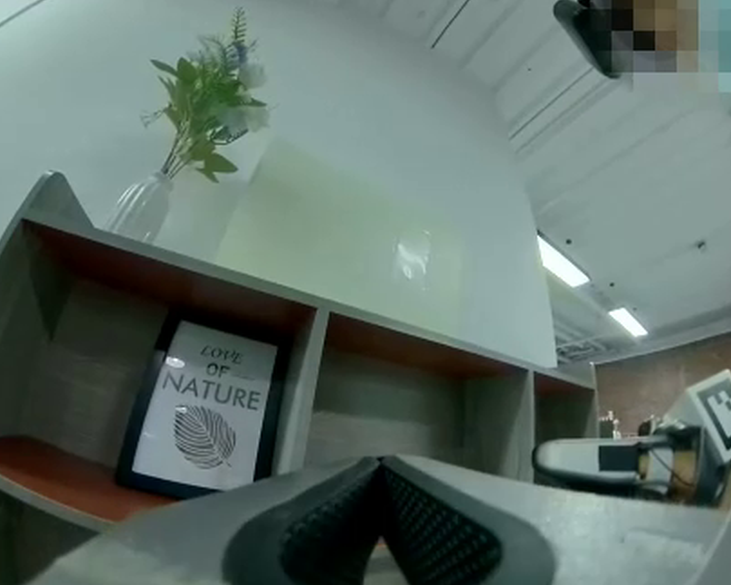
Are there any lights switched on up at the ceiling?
Yes, there are bright rectangular lights on the ceiling.
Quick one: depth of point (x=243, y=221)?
38.3 centimeters
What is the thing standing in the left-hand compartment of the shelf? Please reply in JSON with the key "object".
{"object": "framed print"}
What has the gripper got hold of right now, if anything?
Nothing
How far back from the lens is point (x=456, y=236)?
59.4 centimeters
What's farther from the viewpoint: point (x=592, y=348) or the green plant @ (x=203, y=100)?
point (x=592, y=348)
